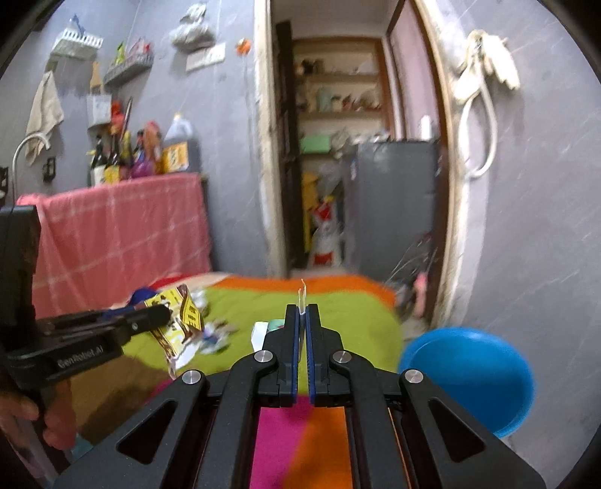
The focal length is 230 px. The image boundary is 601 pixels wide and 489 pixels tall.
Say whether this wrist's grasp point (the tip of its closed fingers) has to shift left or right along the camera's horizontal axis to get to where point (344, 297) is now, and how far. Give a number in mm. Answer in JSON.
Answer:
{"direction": "right", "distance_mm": 72}

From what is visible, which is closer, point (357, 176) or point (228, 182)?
point (228, 182)

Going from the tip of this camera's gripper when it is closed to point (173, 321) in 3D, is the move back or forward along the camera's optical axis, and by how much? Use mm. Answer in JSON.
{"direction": "forward", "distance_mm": 34}

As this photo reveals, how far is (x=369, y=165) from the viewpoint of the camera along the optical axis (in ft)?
3.42

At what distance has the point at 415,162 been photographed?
3.315 feet

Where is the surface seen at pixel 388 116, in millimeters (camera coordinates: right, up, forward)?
(779, 1158, 1637)

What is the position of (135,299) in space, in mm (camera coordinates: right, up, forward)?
(-268, -80, 305)

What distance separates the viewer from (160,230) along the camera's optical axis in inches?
20.76

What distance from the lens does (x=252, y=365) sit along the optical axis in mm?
72

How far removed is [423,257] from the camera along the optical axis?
3.477 feet

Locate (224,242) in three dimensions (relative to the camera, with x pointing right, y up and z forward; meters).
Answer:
(-0.282, 0.031, 0.852)

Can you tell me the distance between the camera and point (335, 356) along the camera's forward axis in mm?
76

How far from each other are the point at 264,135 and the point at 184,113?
35.7 centimetres

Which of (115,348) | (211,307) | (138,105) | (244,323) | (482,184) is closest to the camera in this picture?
(115,348)

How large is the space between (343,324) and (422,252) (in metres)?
0.99

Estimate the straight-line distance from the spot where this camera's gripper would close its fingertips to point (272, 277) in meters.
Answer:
0.76

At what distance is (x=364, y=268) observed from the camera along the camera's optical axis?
3.958 feet

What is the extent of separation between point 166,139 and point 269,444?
907 millimetres

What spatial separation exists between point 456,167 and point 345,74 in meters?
1.55

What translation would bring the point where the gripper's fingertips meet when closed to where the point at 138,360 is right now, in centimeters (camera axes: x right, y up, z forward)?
(-20.9, -10.6, 9.3)

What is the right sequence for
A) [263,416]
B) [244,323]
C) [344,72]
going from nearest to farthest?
[263,416] → [244,323] → [344,72]

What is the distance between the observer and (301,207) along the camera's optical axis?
161.5cm

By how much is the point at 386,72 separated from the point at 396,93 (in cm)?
23.7

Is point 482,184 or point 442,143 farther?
point 442,143

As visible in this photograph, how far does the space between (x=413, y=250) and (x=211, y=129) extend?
1100mm

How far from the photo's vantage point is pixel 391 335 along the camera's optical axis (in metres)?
0.28

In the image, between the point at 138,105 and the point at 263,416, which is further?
the point at 138,105
